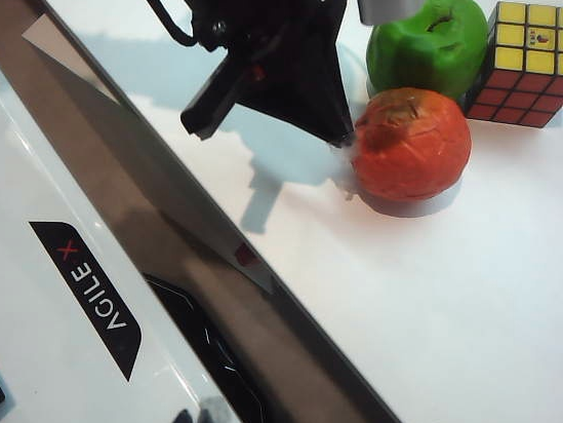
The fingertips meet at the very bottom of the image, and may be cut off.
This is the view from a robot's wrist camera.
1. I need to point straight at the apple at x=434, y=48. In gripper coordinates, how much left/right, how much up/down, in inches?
Move 5.0 inches to the right and 1.1 inches up.
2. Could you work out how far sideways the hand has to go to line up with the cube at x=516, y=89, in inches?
7.5 inches to the right, more or less.
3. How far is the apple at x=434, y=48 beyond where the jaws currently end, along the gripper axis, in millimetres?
258 millimetres or so.
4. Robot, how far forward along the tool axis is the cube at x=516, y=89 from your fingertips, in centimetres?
The cube at x=516, y=89 is 26.4 centimetres ahead.
